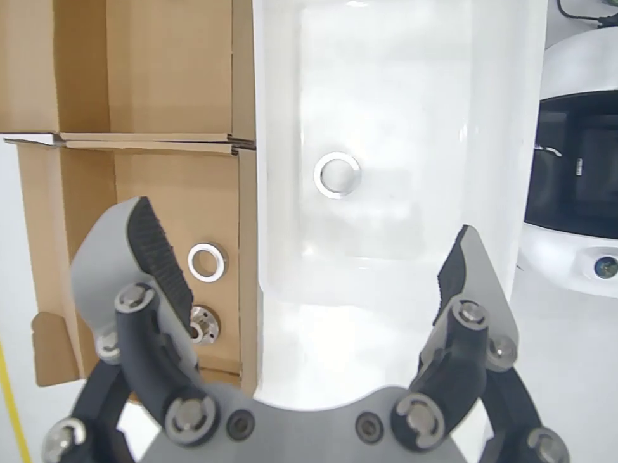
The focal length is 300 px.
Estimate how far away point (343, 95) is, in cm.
32.1
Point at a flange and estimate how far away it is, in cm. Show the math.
Pixel: (203, 328)
Opposite edges: (205, 307), (205, 343)
Span in pixels = 343 - 307 = 36 px
Physical span ≈ 4.8 cm
Distance from the camera = focal length × physical span / span in pixels = 300 × 4.8 / 36 = 40.0 cm
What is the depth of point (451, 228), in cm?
31.8
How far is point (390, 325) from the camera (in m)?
0.350
